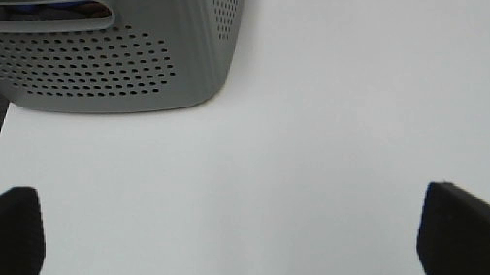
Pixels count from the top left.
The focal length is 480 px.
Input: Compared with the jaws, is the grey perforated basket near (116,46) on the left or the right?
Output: To reach the grey perforated basket near (116,46), the hand has to go left.
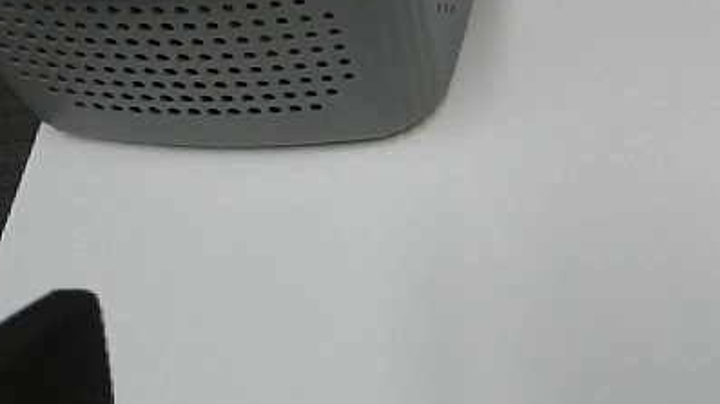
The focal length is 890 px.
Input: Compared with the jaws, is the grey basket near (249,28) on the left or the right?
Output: To reach the grey basket near (249,28), the hand has to go left.
